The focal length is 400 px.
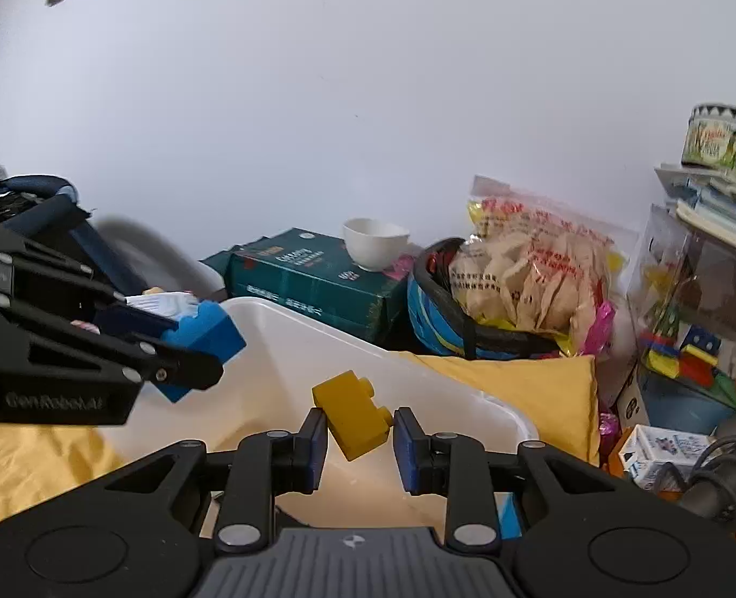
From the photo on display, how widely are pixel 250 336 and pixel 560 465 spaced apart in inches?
12.16

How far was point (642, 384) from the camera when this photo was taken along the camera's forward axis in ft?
1.578

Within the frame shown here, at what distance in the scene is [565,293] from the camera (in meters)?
0.448

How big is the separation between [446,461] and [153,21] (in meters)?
1.104

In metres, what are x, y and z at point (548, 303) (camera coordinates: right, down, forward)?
(0.219, 0.004, 0.453)

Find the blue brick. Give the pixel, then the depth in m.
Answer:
(206, 339), 0.177 m

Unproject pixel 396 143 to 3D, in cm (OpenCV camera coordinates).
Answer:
(4.9, -26.7, 65.1)

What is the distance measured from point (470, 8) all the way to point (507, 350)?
53.7 centimetres

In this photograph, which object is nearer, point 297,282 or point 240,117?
point 297,282

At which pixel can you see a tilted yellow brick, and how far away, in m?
(353, 413), 0.143 m

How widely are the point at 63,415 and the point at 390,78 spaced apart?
0.673 metres

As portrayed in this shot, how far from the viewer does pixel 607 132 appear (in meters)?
0.503

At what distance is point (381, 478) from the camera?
1.123 ft

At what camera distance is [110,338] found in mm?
124

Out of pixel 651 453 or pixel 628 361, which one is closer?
pixel 651 453

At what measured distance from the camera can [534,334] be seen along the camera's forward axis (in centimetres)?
48.2

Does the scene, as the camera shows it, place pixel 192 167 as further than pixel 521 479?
Yes

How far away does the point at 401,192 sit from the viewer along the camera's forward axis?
680 millimetres

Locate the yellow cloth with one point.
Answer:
(15,479)

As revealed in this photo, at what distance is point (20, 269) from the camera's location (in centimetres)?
11.9
